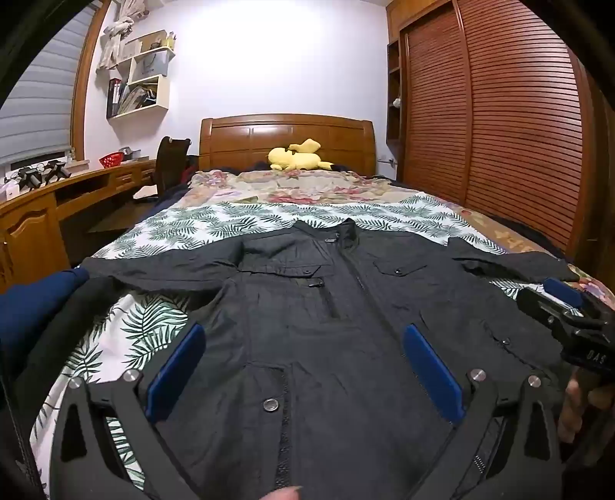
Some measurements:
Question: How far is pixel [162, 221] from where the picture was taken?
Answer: Around 0.746 metres

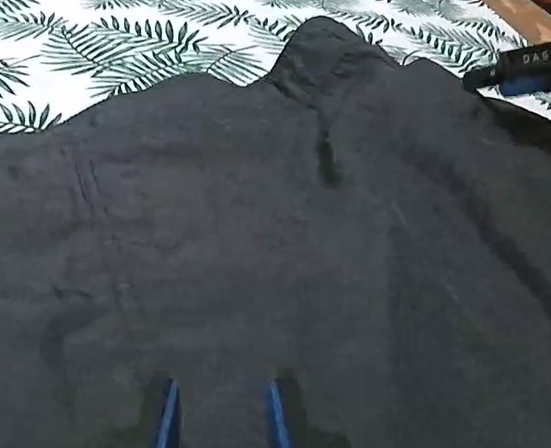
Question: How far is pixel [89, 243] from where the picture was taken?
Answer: Around 0.197 metres

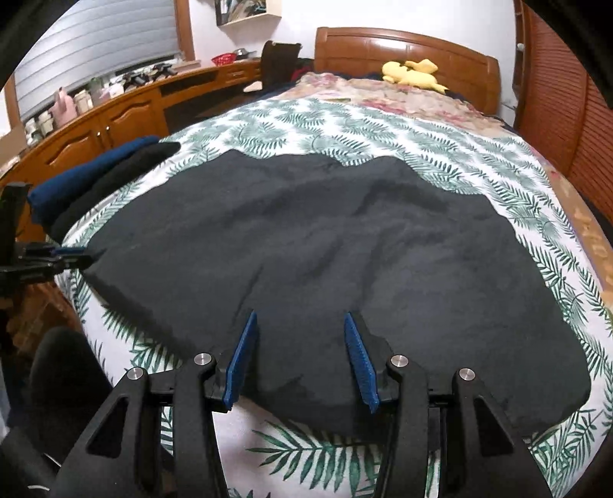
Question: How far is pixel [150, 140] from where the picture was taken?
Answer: Around 0.435 metres

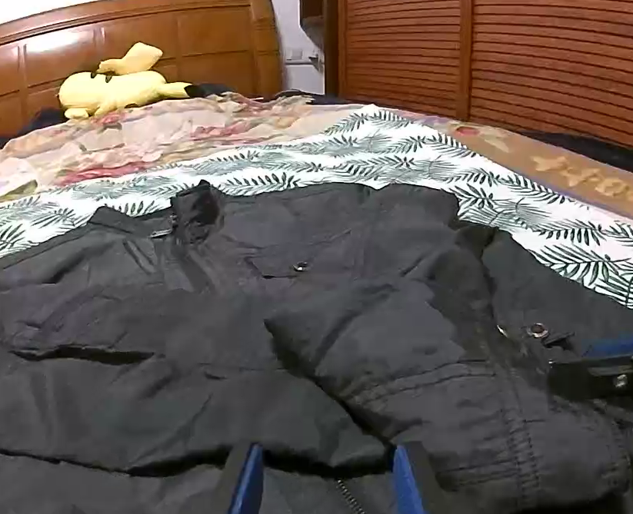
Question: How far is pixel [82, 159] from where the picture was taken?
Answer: Around 1.121 metres

